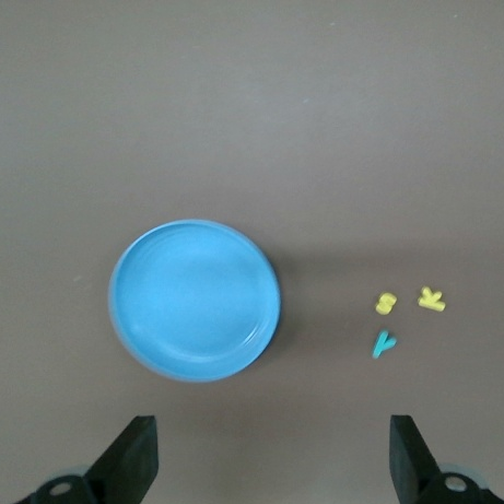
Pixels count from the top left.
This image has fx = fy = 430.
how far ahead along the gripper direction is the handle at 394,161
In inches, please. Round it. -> Not in the image
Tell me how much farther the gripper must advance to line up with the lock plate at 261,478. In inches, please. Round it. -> Not in this picture
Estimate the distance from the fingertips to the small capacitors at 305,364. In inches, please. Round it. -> Not in frame
